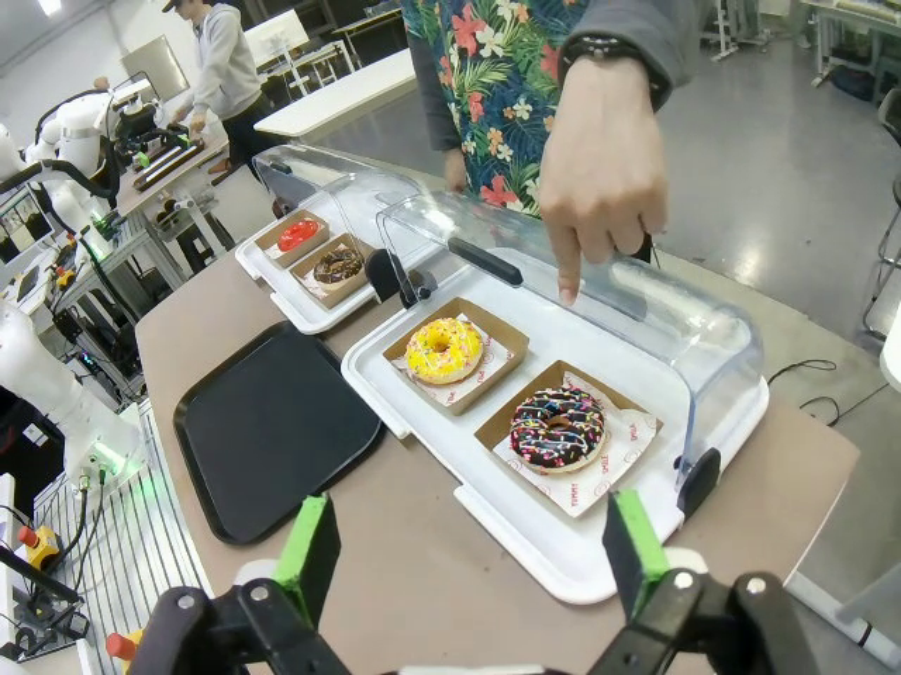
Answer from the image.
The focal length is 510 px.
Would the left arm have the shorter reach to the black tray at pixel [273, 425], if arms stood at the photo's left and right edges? yes
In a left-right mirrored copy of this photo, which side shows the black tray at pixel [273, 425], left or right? right
